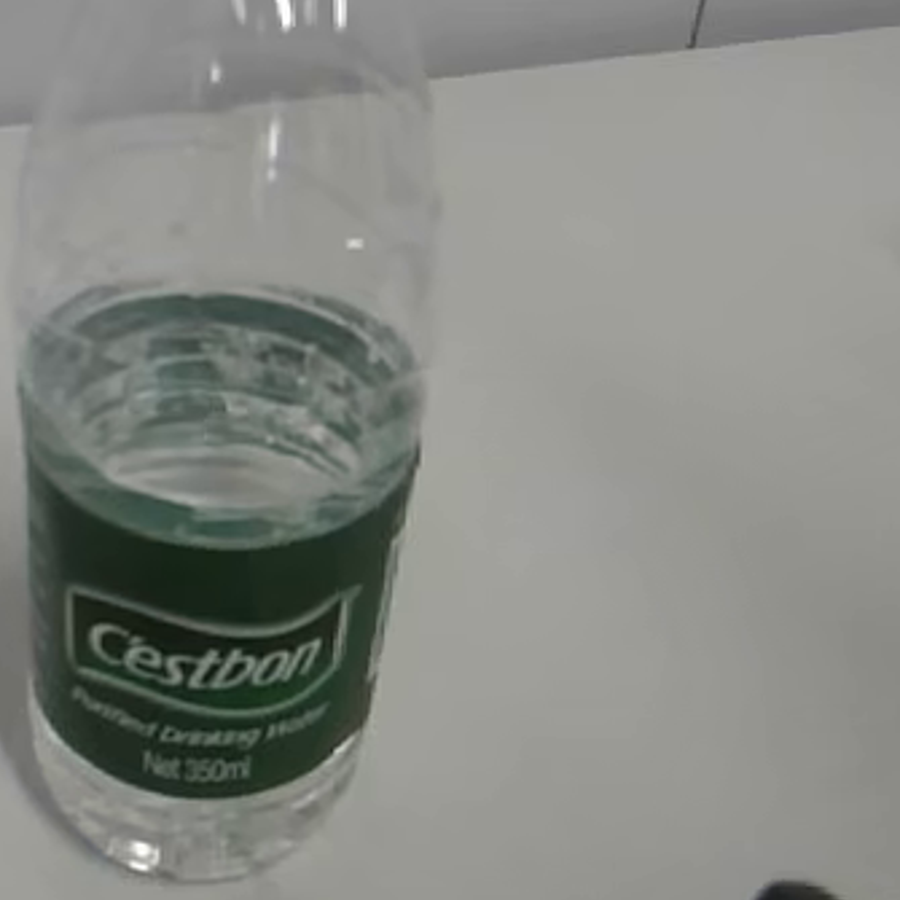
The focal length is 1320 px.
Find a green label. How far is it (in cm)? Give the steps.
Location: (197, 670)
Opposite edges: (35, 630), (379, 638)
Size in pixels = √((379 - 35)² + (638 - 630)²) = 344 px
Physical size ≈ 5.2 cm
Depth = focal length × physical size / size in pixels = 1320 × 5.2 / 344 = 20.0 cm
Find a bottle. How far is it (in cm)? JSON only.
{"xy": [221, 339], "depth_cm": 18.7}
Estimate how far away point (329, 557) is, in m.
0.178
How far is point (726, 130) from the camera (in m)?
0.502
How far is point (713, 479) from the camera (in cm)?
32.9
